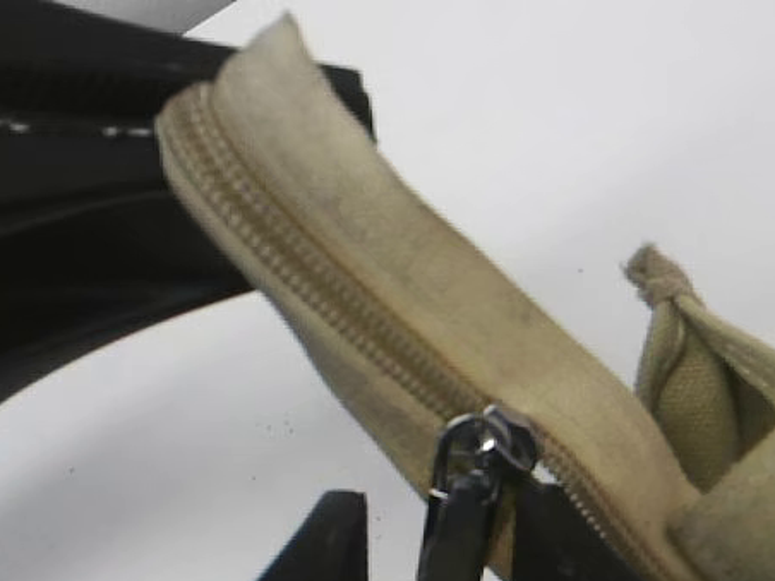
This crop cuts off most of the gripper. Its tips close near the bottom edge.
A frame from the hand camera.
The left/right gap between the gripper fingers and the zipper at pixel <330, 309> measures 1.4 centimetres to the left.
